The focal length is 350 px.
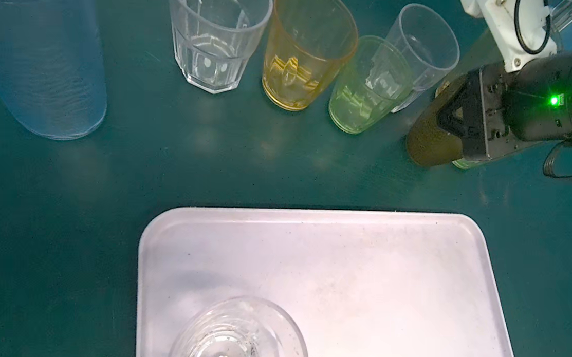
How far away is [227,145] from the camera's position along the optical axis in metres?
0.353

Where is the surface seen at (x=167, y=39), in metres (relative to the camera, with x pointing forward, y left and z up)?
(0.378, 0.114, 0.126)

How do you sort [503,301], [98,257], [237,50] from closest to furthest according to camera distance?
[98,257], [237,50], [503,301]

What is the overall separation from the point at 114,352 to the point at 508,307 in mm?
417

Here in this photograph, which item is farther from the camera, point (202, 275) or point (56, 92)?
point (202, 275)

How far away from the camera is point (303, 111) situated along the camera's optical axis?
39.5 cm

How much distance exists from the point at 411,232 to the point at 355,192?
0.079 metres

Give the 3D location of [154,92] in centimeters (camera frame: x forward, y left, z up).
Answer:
(35.1, 11.8, 7.2)

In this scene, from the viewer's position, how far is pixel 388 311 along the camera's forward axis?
1.090 ft

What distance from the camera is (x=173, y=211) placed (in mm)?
306

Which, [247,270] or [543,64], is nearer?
[543,64]

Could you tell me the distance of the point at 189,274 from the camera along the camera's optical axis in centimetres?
29.5

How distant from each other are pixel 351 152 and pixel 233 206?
15.0cm

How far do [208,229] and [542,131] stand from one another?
10.59 inches

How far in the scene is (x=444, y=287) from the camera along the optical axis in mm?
362

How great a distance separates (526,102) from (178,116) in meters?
0.293

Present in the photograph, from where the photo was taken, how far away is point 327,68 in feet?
1.062

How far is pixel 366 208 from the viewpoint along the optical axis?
1.224 ft

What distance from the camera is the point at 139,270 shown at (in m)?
0.278

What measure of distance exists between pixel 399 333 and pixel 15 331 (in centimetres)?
30.9

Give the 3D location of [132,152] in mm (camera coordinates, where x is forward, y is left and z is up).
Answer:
(323, 129, 18)

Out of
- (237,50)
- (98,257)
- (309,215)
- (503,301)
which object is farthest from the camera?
(503,301)

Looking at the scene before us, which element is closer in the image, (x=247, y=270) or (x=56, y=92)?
(x=56, y=92)
